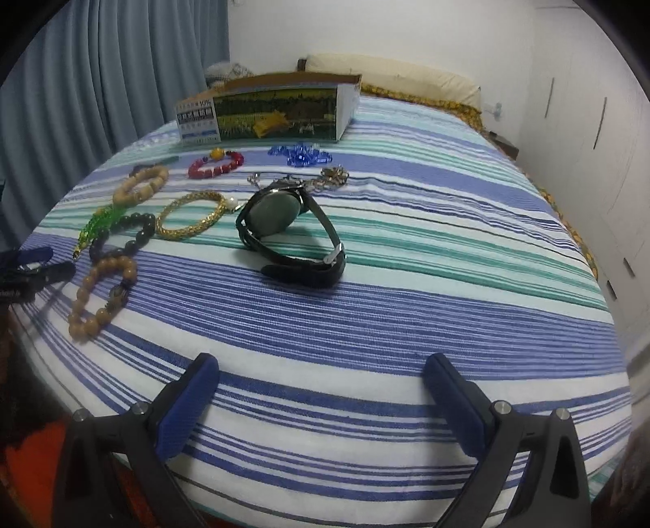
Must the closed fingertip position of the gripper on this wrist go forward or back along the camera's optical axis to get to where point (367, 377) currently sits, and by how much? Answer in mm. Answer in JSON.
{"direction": "back", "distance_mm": 22}

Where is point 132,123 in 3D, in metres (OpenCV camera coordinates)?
(-1.192, -1.000, 1.001)

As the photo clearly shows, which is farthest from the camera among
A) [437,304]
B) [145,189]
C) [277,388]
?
[145,189]

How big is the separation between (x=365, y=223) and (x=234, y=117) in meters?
0.278

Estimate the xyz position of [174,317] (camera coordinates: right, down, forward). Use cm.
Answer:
(-8.4, 2.1, 12.6)

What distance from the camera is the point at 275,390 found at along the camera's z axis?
10.2 cm

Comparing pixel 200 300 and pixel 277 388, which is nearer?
pixel 277 388

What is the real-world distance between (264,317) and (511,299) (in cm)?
15.9

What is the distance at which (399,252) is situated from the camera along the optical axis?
16.0 cm

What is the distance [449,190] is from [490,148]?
0.306 meters

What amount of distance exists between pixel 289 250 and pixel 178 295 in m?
0.077

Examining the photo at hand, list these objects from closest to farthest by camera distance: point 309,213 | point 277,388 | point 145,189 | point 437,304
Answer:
1. point 277,388
2. point 437,304
3. point 309,213
4. point 145,189

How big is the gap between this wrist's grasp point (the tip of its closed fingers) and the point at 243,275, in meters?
0.065

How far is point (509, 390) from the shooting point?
3.71 inches

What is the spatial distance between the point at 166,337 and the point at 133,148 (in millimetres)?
582

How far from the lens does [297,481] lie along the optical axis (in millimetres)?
76

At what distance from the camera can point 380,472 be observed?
0.255ft

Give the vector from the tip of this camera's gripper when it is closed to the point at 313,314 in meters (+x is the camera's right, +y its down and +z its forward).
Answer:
(-0.005, -0.019, 0.000)

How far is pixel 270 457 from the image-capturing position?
8.2 cm

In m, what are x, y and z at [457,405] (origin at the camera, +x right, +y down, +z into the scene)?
(0.051, 0.046, 0.075)

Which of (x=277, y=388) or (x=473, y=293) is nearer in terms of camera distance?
(x=277, y=388)

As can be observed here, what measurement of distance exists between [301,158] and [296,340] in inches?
8.56

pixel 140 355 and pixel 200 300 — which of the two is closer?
pixel 140 355

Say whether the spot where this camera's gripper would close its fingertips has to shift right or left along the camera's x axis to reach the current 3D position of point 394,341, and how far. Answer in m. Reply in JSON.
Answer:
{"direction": "right", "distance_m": 0.036}

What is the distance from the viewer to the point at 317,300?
0.444 ft

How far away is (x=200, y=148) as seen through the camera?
1.054ft

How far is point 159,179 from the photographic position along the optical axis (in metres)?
0.235
